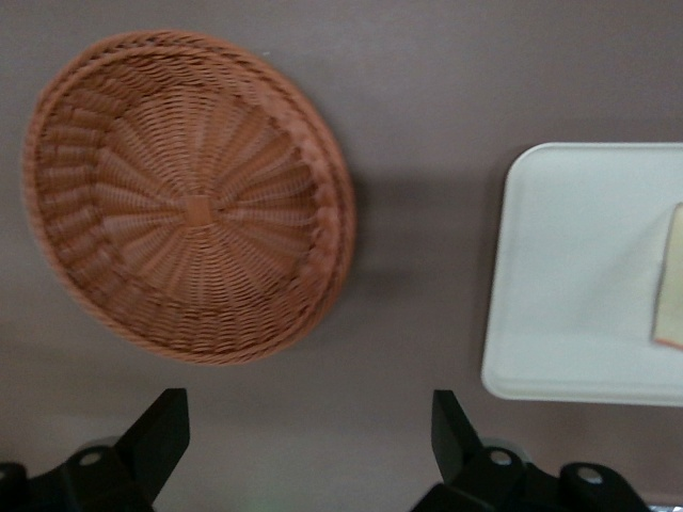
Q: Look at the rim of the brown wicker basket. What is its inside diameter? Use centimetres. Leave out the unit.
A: 27.4
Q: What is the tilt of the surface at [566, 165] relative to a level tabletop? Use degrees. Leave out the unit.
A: 0
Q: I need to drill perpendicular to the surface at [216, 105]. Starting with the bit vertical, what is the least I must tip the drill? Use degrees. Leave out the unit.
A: 1
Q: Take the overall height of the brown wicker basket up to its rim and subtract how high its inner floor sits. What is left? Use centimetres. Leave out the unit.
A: 4.5
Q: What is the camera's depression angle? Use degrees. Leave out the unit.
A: 69
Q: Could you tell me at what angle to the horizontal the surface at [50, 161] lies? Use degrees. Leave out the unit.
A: 59
